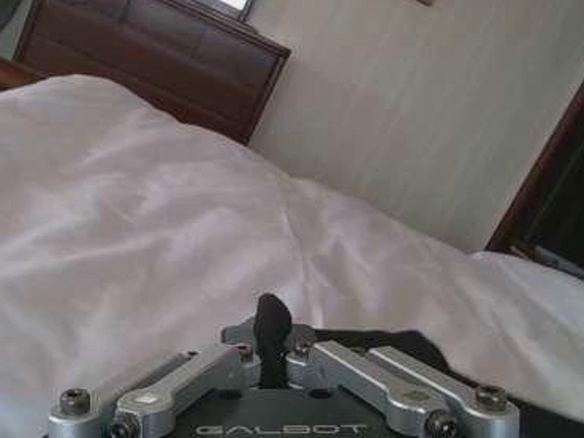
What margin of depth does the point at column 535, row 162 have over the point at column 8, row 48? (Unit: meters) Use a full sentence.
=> The difference in camera distance, the point at column 535, row 162 minus the point at column 8, row 48, is 0.63 meters.
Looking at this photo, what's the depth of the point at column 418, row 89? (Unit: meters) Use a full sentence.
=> The distance from the camera to the point at column 418, row 89 is 3.46 meters.
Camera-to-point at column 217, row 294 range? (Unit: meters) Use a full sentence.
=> From the look of it, the point at column 217, row 294 is 0.60 meters from the camera.
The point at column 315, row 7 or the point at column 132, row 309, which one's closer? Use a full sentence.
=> When the point at column 132, row 309 and the point at column 315, row 7 are compared by distance to the camera, the closer is the point at column 132, row 309.
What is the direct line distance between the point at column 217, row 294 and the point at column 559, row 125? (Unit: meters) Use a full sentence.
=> A straight line from the point at column 217, row 294 to the point at column 559, row 125 would be 3.36 meters long.
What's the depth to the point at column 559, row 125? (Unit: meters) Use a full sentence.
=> The range from the camera to the point at column 559, row 125 is 3.54 meters.
